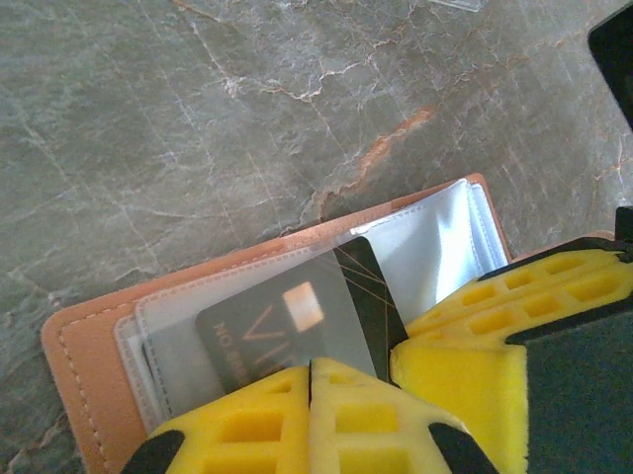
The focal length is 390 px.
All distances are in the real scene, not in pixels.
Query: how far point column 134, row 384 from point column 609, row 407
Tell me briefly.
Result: Around 9.9 cm.
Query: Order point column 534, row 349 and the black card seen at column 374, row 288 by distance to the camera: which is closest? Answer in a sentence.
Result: Point column 534, row 349 is nearer the lens.
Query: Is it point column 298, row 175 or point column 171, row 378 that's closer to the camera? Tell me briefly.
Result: point column 171, row 378
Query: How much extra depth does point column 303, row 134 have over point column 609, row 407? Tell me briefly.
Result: Looks like 4.1 cm.
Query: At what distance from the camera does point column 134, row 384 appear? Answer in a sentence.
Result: It's about 8.2 cm away.
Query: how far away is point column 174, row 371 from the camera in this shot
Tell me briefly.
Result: About 8.5 cm.
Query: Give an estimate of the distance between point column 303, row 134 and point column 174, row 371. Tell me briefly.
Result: Roughly 7.7 cm in a straight line.
